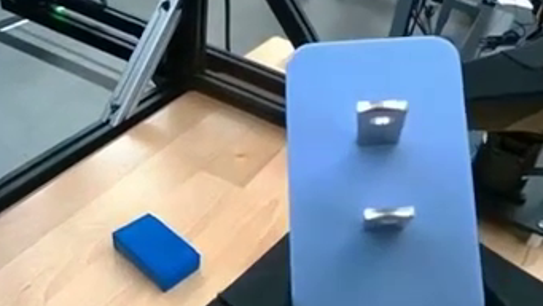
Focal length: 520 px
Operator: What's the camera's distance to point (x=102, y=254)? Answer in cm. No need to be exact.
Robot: 41 cm or so.
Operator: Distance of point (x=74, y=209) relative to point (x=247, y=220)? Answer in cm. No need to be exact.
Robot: Roughly 14 cm.
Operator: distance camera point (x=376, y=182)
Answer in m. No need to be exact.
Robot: Around 0.08 m.
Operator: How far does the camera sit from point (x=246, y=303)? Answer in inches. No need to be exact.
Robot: Close to 3 in.
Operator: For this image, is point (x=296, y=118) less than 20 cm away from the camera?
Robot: yes
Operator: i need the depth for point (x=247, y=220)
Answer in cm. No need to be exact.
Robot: The depth is 45 cm.
